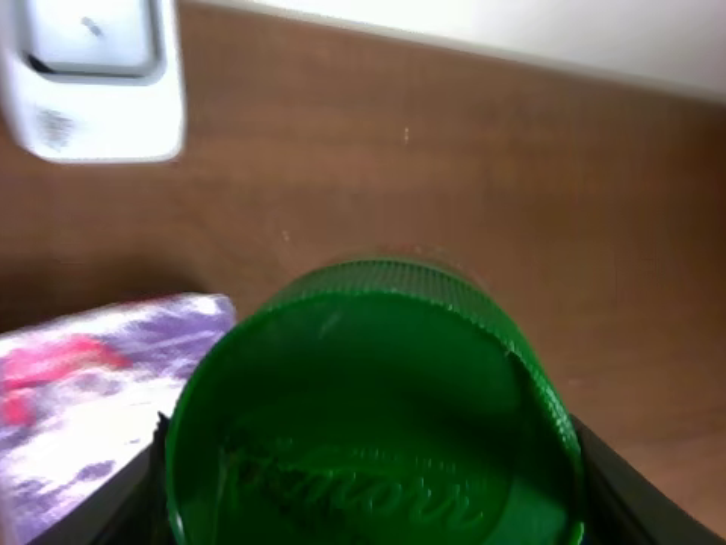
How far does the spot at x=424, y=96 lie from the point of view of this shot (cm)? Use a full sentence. Along the camera's viewing axis, the spot at x=424, y=96 is 46.4cm out.
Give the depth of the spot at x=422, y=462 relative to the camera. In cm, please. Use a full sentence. The camera sees the spot at x=422, y=462 at a depth of 8.5cm.
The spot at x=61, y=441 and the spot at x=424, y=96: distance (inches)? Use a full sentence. The direct distance between the spot at x=61, y=441 and the spot at x=424, y=96 works out to 15.4in.
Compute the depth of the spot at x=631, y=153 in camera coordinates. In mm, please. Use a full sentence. The distance between the lens and the spot at x=631, y=153 is 577mm.
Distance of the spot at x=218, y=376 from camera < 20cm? yes
